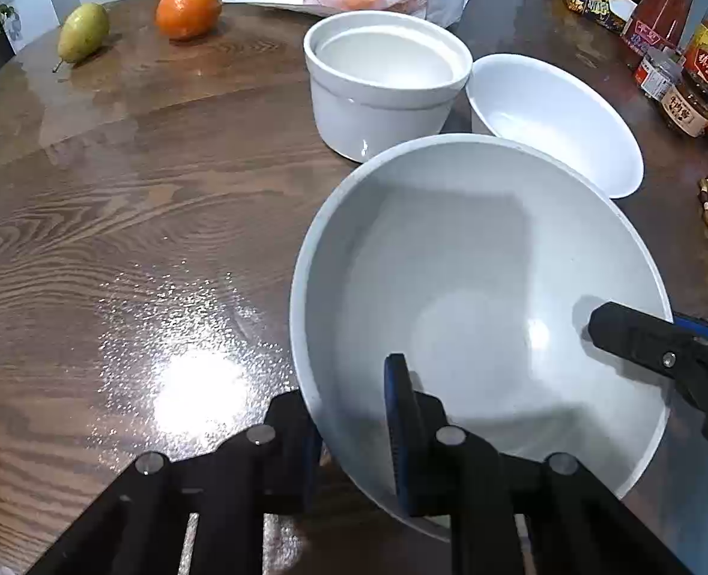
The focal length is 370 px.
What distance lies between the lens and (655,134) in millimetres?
252

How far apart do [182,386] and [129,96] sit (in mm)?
226

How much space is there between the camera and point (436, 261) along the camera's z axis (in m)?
0.150

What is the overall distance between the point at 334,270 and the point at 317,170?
0.094 meters

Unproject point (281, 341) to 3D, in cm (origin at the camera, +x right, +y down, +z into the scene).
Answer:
(-3.1, 2.3, 15.4)

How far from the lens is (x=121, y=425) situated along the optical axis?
0.132 metres

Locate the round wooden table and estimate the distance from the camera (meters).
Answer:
(77, 216), 0.173 meters

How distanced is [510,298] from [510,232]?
0.029 m

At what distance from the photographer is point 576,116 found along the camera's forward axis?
19.2cm

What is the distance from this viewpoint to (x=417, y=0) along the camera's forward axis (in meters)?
0.210

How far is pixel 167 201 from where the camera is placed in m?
0.179

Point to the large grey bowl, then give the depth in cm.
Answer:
[467, 289], 15.5 cm

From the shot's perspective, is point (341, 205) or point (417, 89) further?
point (417, 89)

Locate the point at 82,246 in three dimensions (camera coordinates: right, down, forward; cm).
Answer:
(-15.3, -2.1, 16.6)

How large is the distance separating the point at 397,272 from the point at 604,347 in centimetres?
8.8

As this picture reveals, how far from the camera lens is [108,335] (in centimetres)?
14.8

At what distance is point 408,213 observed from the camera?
5.43 inches

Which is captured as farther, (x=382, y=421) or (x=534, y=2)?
(x=534, y=2)

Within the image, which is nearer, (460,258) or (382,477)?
(382,477)
